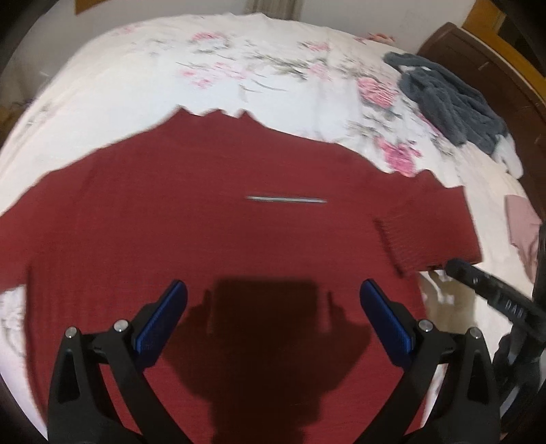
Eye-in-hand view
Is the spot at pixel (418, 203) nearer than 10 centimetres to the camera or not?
no
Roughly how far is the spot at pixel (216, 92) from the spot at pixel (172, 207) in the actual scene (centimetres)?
About 26.0 centimetres apart.
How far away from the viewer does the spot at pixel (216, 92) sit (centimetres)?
Somewhere near 32.3 centimetres.
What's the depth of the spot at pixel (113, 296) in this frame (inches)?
Somewhere near 5.6 inches.
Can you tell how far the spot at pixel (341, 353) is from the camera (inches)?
6.2 inches, roughly.
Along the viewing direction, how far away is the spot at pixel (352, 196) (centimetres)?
It's about 24.6 centimetres away.
